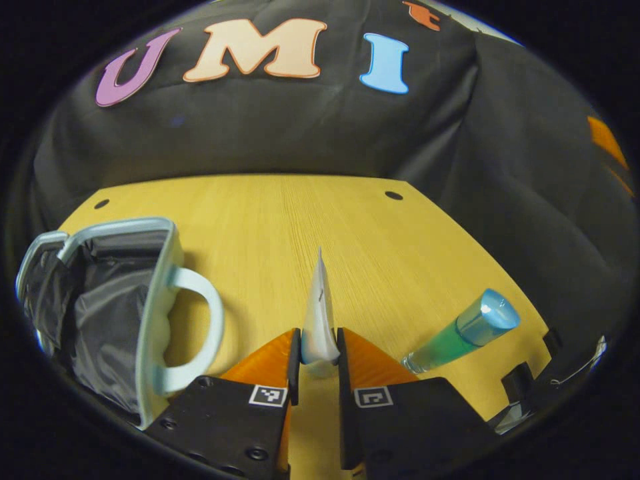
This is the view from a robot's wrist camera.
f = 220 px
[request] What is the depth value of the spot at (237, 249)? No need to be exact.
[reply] About 12 inches from the camera.
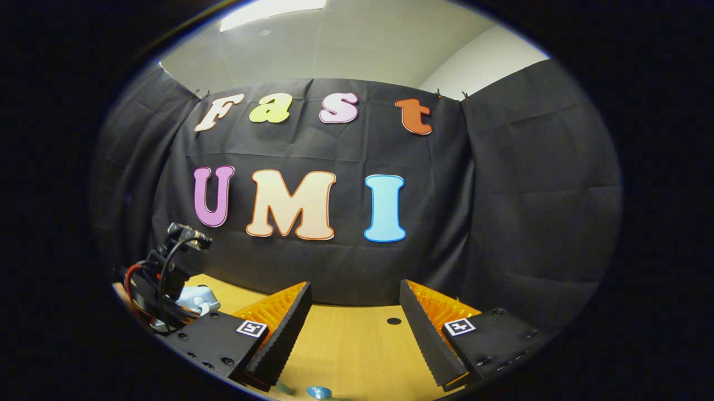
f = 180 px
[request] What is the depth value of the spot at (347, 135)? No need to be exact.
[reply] About 32 inches from the camera.
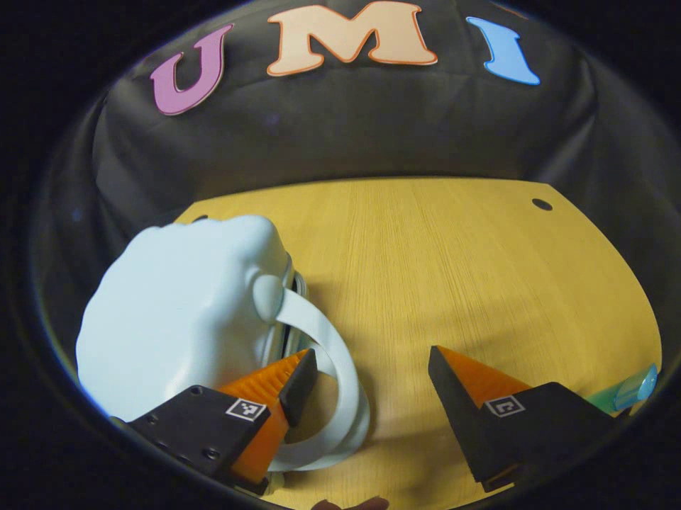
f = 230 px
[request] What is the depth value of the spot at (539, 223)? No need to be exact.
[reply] About 12 inches from the camera.
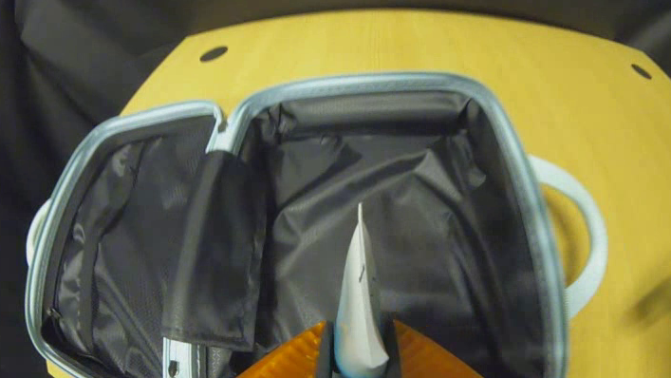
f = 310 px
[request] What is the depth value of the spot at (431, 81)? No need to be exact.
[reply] About 9 inches from the camera.
